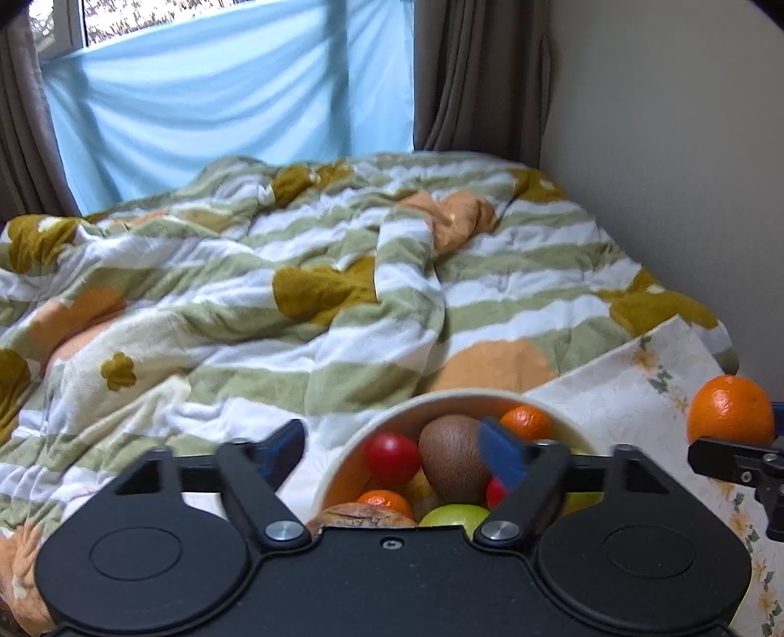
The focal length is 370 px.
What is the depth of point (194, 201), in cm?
79.4
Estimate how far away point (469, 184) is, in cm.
83.9
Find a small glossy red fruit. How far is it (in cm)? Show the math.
Pixel: (390, 454)
Opposite edges: (388, 432), (396, 486)
Size in the image = √((396 - 388)² + (486 - 432)²) = 55 px
True size ≈ 3.3 cm
Depth = focal length × true size / size in the image = 370 × 3.3 / 55 = 22.2 cm
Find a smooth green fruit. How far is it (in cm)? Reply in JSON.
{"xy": [466, 516], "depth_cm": 16.6}
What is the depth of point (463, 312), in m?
0.59
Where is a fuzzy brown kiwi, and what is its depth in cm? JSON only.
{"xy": [458, 476], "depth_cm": 19.2}
